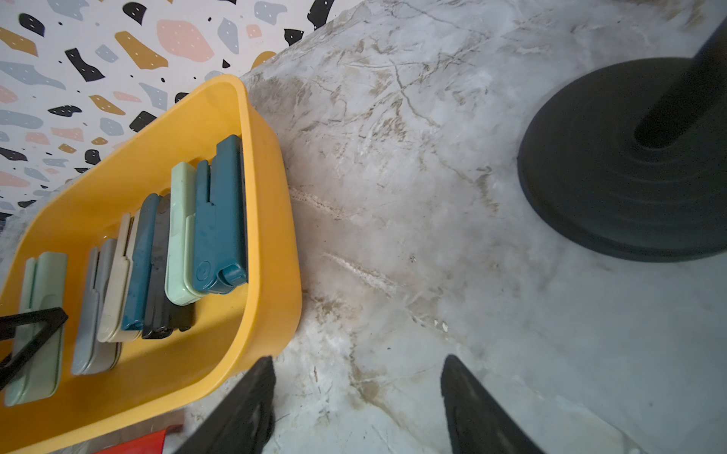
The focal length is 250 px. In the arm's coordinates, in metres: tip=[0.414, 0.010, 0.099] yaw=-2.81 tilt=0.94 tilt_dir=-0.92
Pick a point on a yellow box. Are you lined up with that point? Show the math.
Yellow box: pixel (165, 372)
Where the gripper would land, going straight down: (410, 360)
Error right in the image ≈ -0.234 m
Error up in the image ≈ -0.017 m
Image right, in the arm's axes = (cos(yaw), sin(yaw)) = (cos(-2.81), sin(-2.81)) = (-0.946, -0.326)
Image up, in the arm's axes = (-sin(yaw), cos(yaw)) = (0.326, -0.946)
Move = error right * image right + error up * image up = -0.234 * (-0.946, -0.326) + (-0.017) * (0.326, -0.946) = (0.216, 0.092) m
Goal = tip + move = (0.414, 0.010) + (0.216, 0.092) = (0.630, 0.102) m
Distance to move = sqrt(0.216^2 + 0.092^2) = 0.235 m
Lined up (within 0.02 m)? 0.235 >= 0.02, so no
